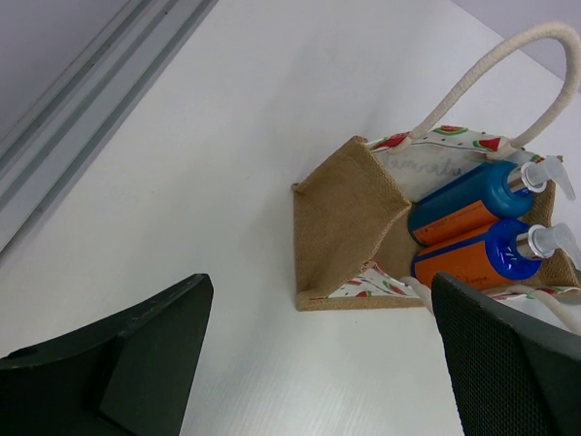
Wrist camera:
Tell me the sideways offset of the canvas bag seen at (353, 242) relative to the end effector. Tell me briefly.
It's 3.2 cm to the right.

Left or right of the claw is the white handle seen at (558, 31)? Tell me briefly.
Right for the white handle seen at (558, 31).

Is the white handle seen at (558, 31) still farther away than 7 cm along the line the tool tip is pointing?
yes

